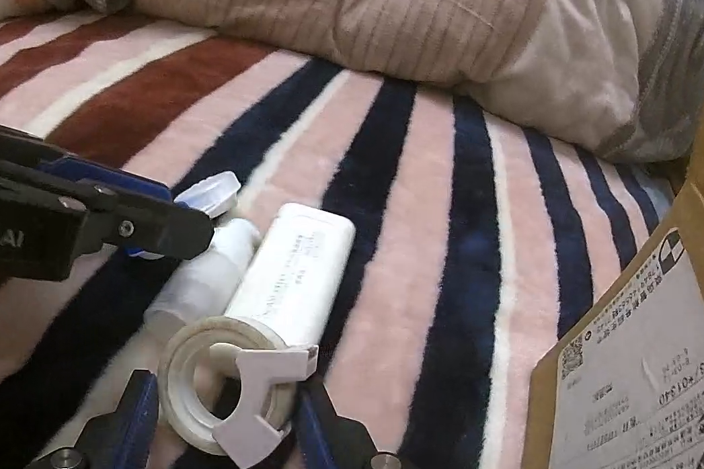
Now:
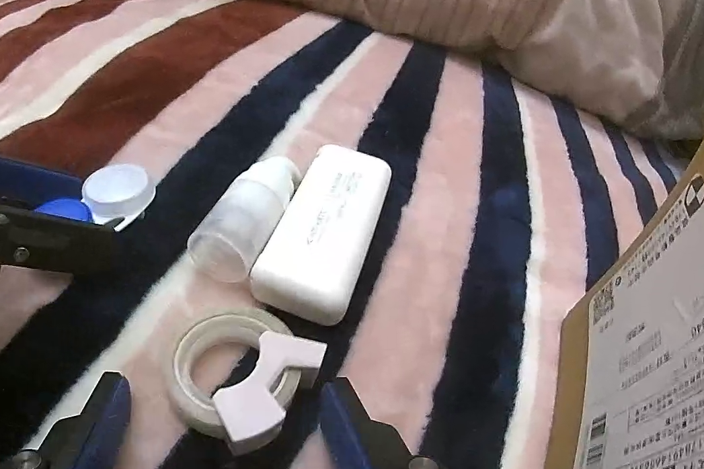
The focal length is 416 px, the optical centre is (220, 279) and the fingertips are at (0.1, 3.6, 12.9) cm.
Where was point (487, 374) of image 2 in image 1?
[451, 435]
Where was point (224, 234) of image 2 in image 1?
[178, 310]
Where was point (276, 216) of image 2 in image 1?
[234, 282]
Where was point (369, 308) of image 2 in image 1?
[330, 376]
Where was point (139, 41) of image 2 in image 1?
[106, 87]
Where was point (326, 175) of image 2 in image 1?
[286, 237]
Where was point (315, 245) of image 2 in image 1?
[275, 313]
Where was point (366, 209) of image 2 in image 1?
[327, 272]
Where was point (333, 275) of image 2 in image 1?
[295, 340]
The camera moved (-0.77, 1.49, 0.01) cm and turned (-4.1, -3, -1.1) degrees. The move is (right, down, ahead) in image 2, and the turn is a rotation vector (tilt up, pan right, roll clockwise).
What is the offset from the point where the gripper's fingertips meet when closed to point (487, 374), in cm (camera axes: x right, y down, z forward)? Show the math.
Match in image 1: (451, 435)
Lens distortion: too large to triangulate
Depth by eye ≈ 12.5 cm
Right of the camera ≈ 9.7 cm
Down from the camera ≈ 3.5 cm
From the fingertips = (right, down, depth) − fingertips = (9.7, 3.5, 12.5) − (0.1, 3.6, 12.9) = (9.6, -0.1, -0.4) cm
Between the fingers? no
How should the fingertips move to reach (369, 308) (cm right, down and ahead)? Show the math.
Match in image 1: (330, 376)
Lens distortion: small
Corrected for the turn = (330, 376) rotated by (4.1, 3, 1.1) degrees = (350, 349)
Parallax in y = 349 − 308 = 41 px
Pixels from centre = 349 − 279 = 70 px
Depth = (focal length × move down − pixels from centre × move ahead) / parallax = (416 × 1.49 − 70 × 0.01) / 41 = (619.84 − 0.7) / 41 = 619.14 / 41 = 15.1 cm
Right of the camera ≈ 5.7 cm
Down from the camera ≈ 1.1 cm
From the fingertips = (right, down, depth) − fingertips = (5.7, 1.1, 15.1) − (0.1, 3.6, 12.9) = (5.6, -2.5, 2.2) cm
Between the fingers? no
